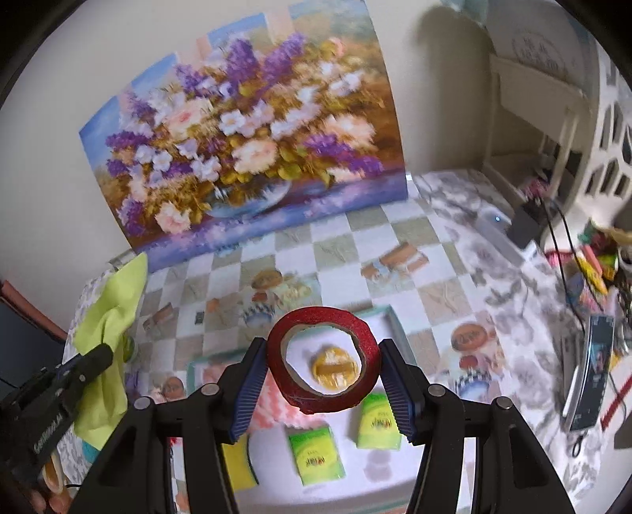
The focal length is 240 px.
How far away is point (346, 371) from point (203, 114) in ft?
1.406

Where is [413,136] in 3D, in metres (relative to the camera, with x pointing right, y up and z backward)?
(0.188, 0.288, -0.406)

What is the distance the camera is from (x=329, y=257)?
377 mm

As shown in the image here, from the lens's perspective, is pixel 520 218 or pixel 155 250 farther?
pixel 155 250

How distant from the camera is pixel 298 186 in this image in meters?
0.388

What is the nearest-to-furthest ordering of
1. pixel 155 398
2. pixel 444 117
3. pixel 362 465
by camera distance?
pixel 362 465 → pixel 155 398 → pixel 444 117

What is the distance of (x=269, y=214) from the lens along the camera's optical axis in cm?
41.7

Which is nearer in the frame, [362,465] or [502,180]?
[362,465]

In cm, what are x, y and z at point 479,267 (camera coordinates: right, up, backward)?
(23.9, 1.6, -30.8)

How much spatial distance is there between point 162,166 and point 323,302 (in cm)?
36.9

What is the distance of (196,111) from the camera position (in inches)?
11.25

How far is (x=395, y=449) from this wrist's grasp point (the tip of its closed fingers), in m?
0.172

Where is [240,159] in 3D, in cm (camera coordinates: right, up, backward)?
(-13.1, 19.5, -35.0)

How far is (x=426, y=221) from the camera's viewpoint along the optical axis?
37.1cm

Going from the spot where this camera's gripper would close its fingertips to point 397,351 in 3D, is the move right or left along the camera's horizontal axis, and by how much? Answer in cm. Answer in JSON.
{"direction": "right", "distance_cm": 3.2}

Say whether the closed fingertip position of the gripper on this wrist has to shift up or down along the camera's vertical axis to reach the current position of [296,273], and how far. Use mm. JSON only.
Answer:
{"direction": "up", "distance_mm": 44}

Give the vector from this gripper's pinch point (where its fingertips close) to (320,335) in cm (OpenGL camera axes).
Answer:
(0.0, -3.6, -17.9)

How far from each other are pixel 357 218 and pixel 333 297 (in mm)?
154

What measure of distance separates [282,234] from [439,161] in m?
0.375

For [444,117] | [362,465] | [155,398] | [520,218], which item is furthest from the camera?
[444,117]

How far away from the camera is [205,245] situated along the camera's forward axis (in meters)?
0.444

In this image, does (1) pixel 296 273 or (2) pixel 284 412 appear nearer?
(2) pixel 284 412

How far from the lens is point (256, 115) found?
30.6cm

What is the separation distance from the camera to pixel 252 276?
392mm

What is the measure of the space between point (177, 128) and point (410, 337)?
479 mm

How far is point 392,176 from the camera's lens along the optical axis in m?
0.382

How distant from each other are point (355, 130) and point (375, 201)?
131 mm
